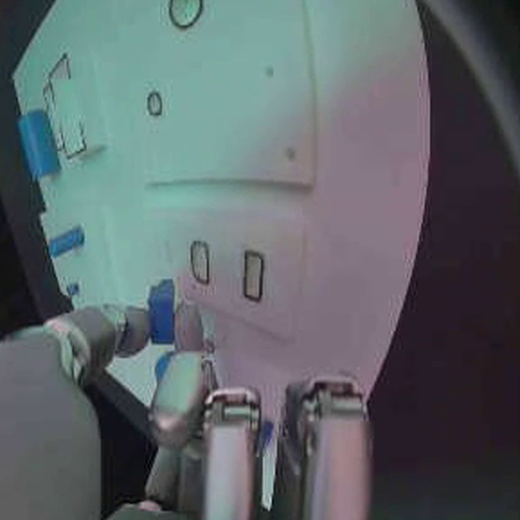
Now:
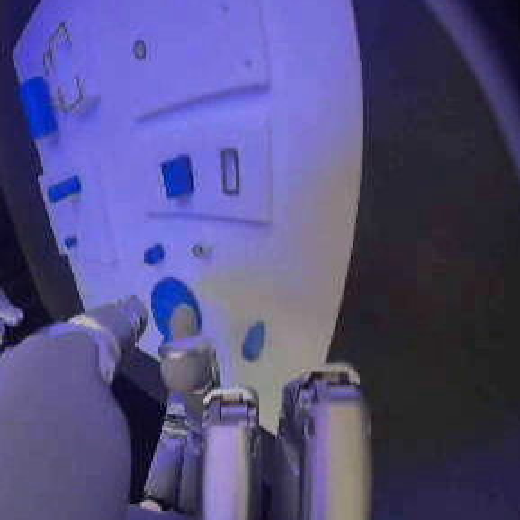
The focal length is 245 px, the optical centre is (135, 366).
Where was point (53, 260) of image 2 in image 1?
[54, 294]
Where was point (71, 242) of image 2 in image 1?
[73, 288]
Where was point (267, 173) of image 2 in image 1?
[296, 289]
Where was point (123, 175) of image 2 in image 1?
[130, 241]
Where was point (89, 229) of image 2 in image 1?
[91, 281]
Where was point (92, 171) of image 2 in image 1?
[96, 226]
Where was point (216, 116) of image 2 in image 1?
[244, 207]
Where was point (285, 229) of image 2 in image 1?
[307, 349]
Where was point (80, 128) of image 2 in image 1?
[84, 175]
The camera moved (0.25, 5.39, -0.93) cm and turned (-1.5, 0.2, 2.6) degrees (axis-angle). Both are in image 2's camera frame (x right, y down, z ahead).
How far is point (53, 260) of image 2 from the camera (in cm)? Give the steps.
Same point in image 1: (54, 294)
Lens distortion: too large to triangulate
Depth by eye ≈ 45.4 cm
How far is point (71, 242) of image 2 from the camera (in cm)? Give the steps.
Same point in image 1: (73, 288)
Lens distortion: too large to triangulate
Depth by eye ≈ 31.6 cm
